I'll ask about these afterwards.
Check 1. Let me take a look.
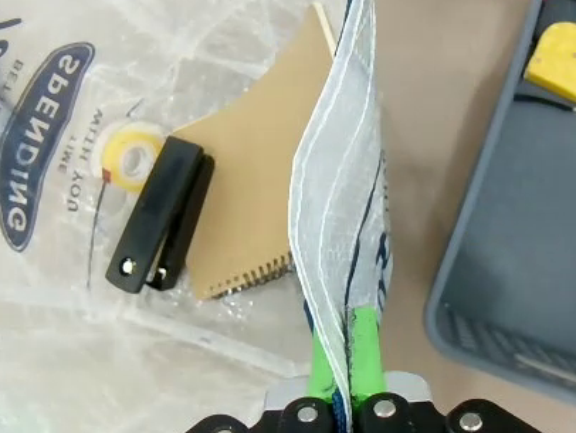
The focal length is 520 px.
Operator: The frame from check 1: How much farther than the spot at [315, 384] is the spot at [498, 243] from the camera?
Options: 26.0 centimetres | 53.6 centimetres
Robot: 26.0 centimetres
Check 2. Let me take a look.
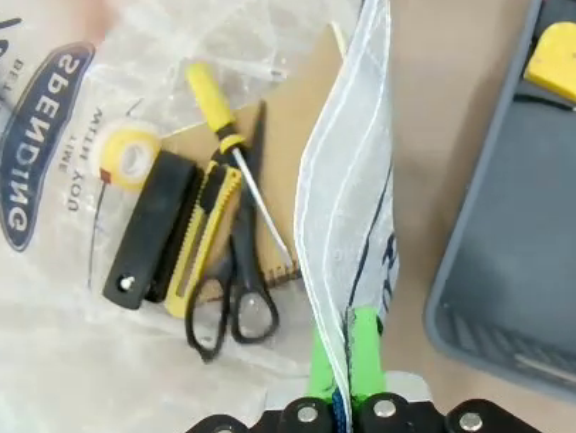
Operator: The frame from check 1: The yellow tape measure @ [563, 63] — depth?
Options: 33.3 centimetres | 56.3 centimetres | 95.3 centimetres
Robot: 33.3 centimetres
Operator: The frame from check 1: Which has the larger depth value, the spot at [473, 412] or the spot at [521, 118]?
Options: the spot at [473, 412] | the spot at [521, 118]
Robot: the spot at [521, 118]
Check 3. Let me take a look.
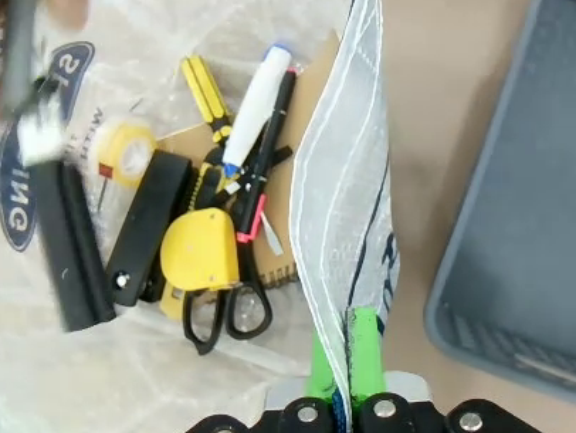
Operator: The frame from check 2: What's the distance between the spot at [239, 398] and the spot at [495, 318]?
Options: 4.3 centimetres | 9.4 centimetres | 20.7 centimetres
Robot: 20.7 centimetres
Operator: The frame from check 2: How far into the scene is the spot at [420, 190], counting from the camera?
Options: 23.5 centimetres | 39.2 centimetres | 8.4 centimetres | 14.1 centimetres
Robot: 39.2 centimetres
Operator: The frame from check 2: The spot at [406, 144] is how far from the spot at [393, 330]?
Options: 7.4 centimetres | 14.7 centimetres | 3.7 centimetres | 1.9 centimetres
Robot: 14.7 centimetres
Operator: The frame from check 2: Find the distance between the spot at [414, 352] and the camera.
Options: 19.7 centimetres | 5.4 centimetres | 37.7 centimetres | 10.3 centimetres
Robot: 37.7 centimetres
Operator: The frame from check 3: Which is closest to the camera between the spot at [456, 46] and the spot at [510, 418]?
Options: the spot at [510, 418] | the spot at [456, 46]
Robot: the spot at [510, 418]
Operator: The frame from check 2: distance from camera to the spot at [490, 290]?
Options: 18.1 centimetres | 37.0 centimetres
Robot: 37.0 centimetres
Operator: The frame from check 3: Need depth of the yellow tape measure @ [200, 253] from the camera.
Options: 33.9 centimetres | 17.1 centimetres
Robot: 33.9 centimetres
